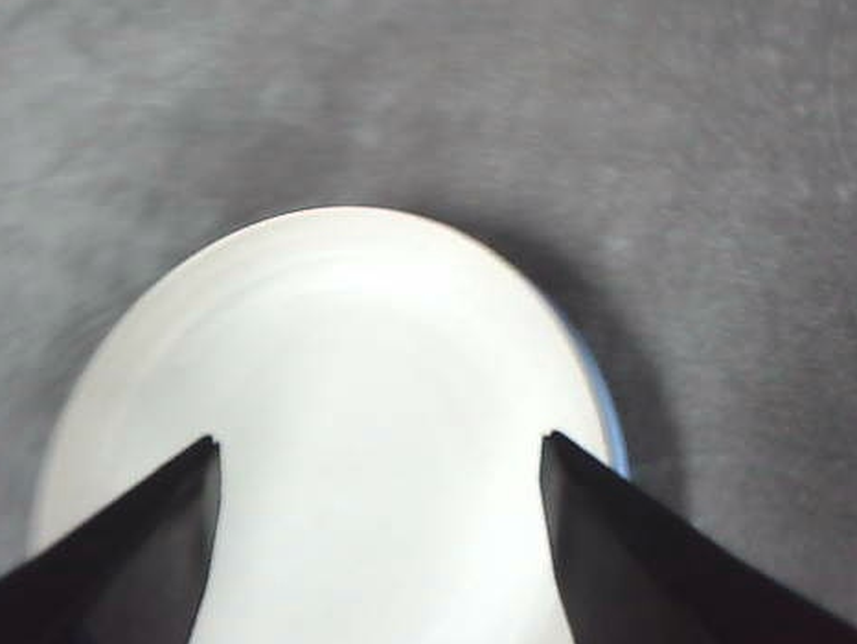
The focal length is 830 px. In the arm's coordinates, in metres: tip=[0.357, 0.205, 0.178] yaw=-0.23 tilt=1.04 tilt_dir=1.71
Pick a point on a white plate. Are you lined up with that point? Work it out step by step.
White plate: at (376, 374)
Spot straight below the gripper: (655, 617)
Error right in the image: about -0.079 m
Error up in the image: about 0.085 m
Image right, in the arm's axes = (cos(yaw), sin(yaw)) = (cos(-0.23), sin(-0.23)) = (0.974, -0.228)
Image up, in the arm's axes = (-sin(yaw), cos(yaw)) = (0.228, 0.974)
Move = error right * image right + error up * image up = -0.079 * (0.974, -0.228) + 0.085 * (0.228, 0.974) = (-0.058, 0.101) m
New position = tip + move = (0.357, 0.205) + (-0.058, 0.101) = (0.299, 0.306) m
Distance to move = sqrt((-0.058)^2 + 0.101^2) = 0.116 m
Lined up (within 0.02 m)? 0.116 >= 0.02, so no
